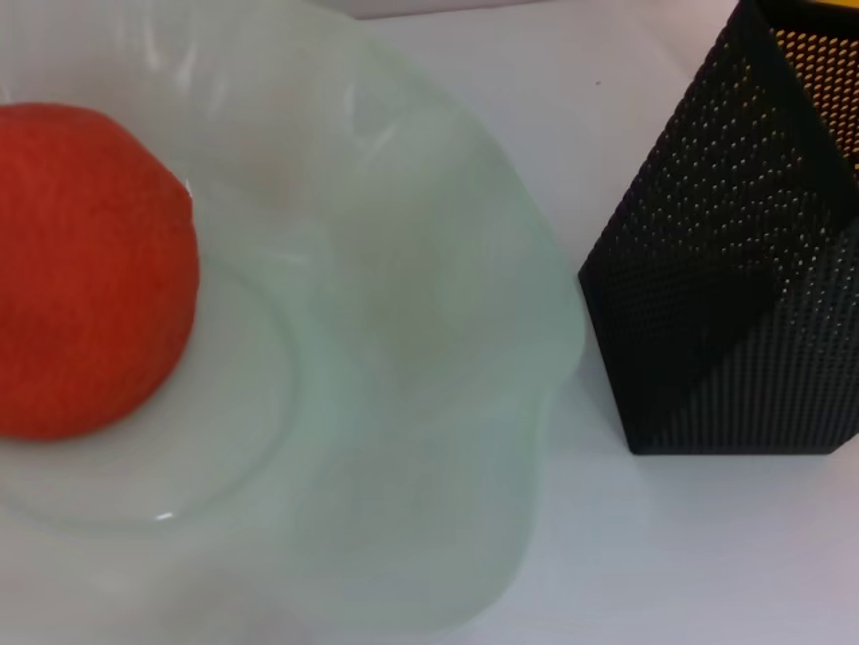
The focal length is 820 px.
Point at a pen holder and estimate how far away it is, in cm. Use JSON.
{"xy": [720, 276], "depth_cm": 20.5}
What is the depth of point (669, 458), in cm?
25.4
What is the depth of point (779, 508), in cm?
25.2
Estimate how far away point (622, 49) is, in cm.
38.0
